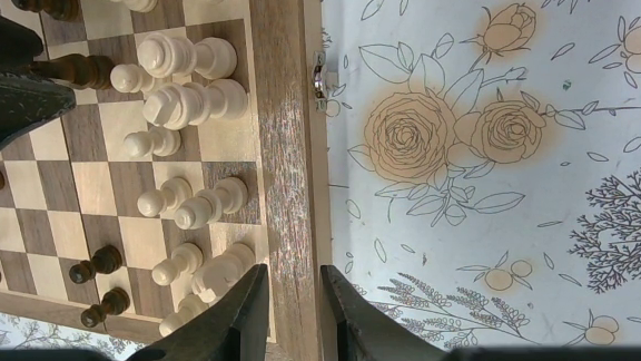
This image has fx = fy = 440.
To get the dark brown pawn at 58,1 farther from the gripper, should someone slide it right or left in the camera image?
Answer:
left
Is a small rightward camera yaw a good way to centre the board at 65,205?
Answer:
no
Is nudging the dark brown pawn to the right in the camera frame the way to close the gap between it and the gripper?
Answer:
yes
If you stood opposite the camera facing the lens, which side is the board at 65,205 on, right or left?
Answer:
right
